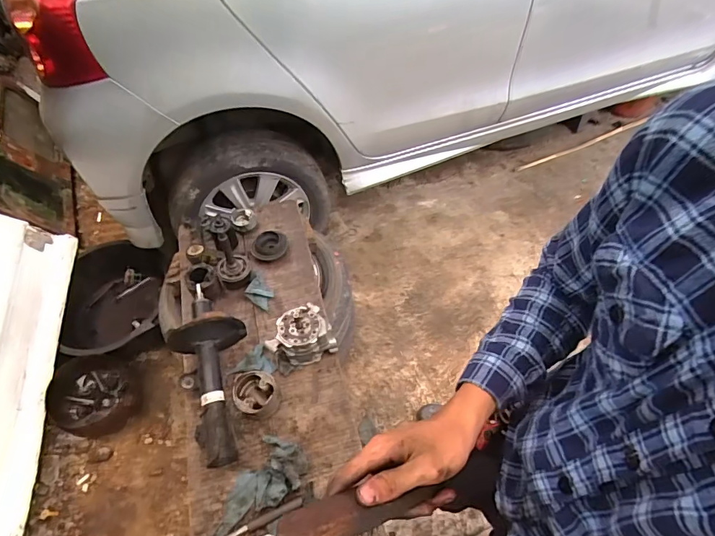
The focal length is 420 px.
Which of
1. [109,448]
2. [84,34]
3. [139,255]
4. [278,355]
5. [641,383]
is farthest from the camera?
[139,255]

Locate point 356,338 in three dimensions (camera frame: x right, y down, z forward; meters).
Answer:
(-0.003, 0.264, 1.579)

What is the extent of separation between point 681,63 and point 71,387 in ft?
8.29

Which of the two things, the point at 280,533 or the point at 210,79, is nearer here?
the point at 280,533

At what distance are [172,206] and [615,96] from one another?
1.79 meters

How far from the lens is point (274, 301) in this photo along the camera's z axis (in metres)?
1.05

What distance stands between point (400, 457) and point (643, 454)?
0.559 ft

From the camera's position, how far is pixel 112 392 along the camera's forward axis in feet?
4.64

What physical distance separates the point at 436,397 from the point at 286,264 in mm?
683

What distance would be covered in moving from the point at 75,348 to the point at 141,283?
368 millimetres

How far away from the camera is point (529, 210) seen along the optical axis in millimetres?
1861

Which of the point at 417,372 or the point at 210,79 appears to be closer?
the point at 210,79

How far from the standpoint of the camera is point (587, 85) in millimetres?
1619

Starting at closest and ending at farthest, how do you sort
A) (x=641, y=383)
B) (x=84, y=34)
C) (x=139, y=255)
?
(x=641, y=383), (x=84, y=34), (x=139, y=255)

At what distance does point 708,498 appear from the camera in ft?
0.76

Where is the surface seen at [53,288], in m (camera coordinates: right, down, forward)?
(-1.030, 0.071, 1.429)

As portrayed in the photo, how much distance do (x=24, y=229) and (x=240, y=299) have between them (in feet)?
3.14

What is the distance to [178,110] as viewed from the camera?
118.1 cm

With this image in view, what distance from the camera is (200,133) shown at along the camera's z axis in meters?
1.44

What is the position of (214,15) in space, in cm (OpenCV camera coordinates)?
(-36.4, -64.2, 107.4)

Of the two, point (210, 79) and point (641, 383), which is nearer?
point (641, 383)

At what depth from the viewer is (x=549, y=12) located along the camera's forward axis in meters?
1.32

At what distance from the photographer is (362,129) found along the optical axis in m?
1.39
